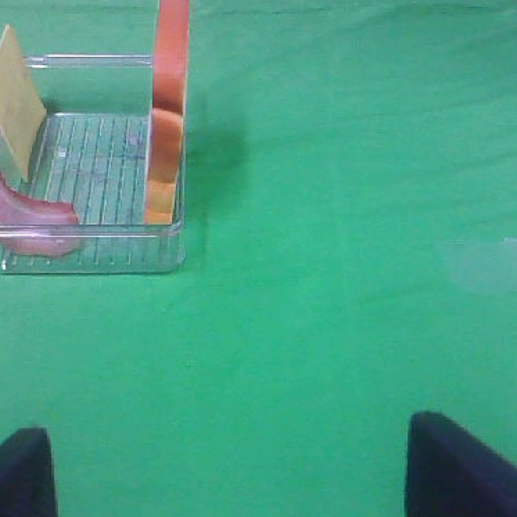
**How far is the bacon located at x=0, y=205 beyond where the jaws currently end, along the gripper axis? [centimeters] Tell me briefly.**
33.8 centimeters from the fingertips.

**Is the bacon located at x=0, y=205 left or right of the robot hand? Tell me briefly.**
Going by the photo, left.

